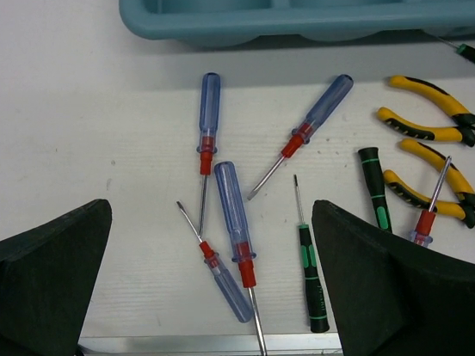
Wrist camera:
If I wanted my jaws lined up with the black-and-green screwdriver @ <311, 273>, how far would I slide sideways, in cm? Right 8.8 centimeters
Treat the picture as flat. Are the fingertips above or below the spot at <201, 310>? Above
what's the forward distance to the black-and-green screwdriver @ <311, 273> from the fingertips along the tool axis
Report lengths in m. 0.040 meters
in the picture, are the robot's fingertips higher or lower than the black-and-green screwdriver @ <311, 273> Higher
